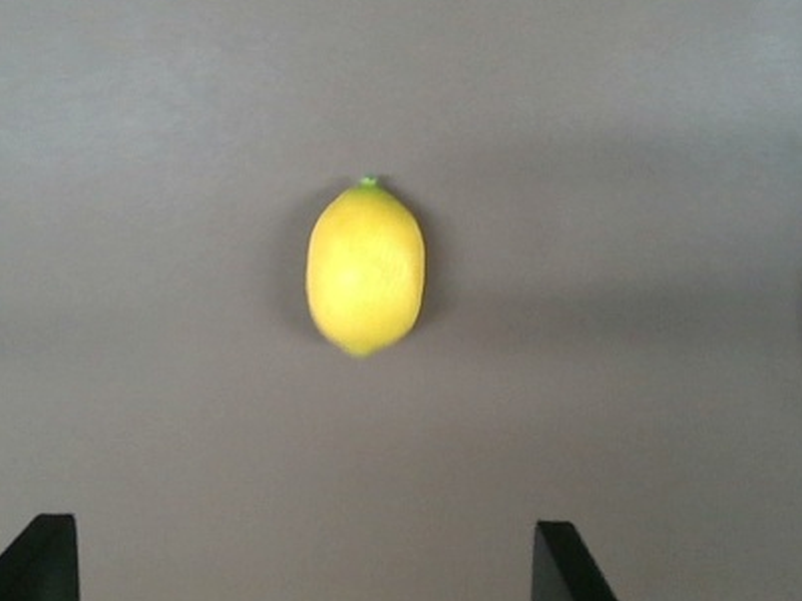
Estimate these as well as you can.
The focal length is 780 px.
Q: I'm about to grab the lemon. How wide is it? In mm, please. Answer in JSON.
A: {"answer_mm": 60}
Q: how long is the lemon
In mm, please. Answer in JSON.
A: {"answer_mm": 95}
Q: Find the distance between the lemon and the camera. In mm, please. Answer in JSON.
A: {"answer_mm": 389}
